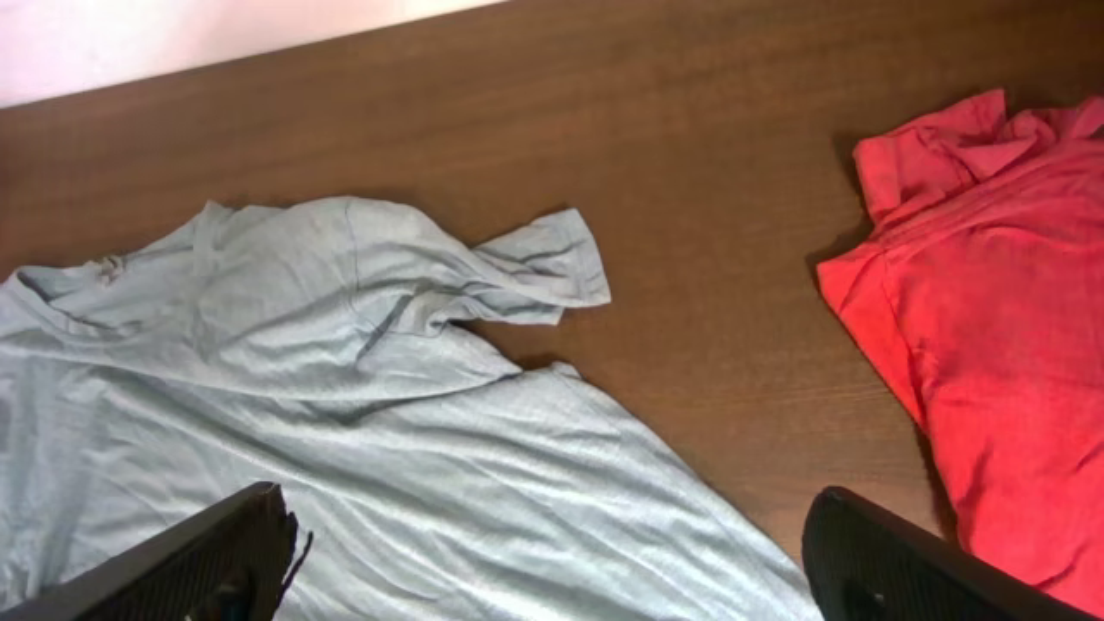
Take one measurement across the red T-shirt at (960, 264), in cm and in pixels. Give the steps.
Actual size: about 29.0 cm
Opposite edges: (960, 102), (960, 539)
Size in the image = 539 - 102 = 437 px
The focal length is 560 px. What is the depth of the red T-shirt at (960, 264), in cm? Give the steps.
Depth = focal length * actual size / size in the image = 560 * 29.0 / 437 = 37.2 cm
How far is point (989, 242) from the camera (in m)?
0.357
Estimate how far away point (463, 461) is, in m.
0.386
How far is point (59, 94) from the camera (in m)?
0.515
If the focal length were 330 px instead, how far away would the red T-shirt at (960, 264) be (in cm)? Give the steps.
Depth = focal length * actual size / size in the image = 330 * 29.0 / 437 = 21.9 cm
